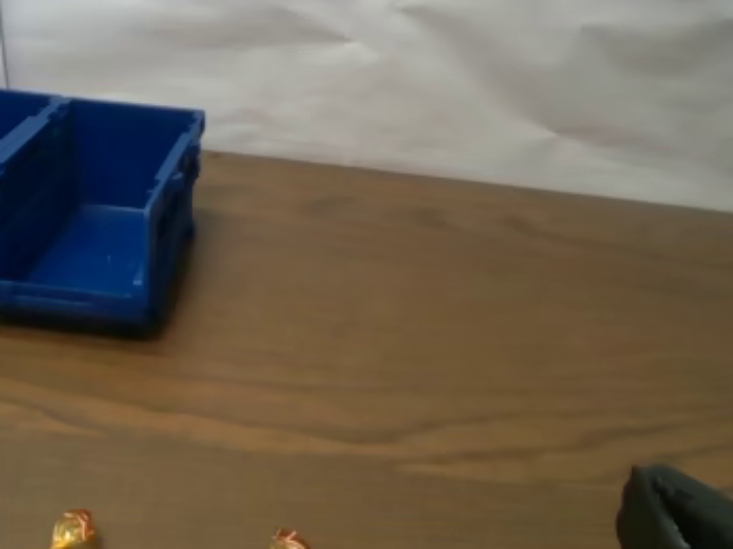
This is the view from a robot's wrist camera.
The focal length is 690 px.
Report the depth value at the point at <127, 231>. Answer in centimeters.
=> 46.6 centimeters
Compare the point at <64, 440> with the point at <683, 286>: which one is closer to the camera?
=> the point at <64, 440>
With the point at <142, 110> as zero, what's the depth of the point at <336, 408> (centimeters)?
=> -9.9 centimeters
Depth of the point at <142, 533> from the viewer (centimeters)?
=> 27.7 centimeters
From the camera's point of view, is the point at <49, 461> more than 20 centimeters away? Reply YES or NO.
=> YES
